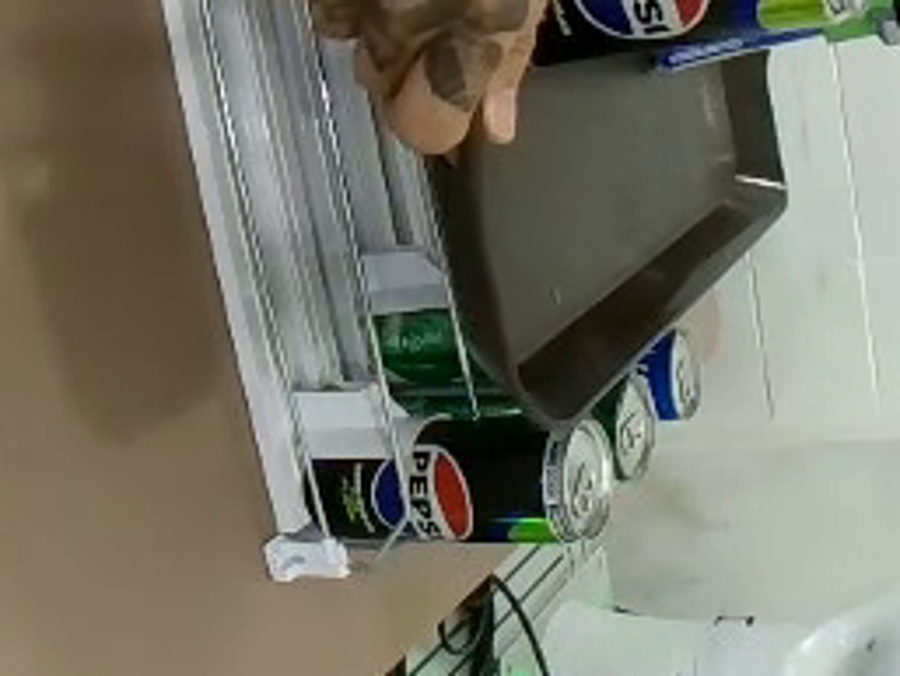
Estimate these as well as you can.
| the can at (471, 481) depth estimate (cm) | 53 |
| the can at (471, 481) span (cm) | 14 |
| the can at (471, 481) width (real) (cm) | 5 |
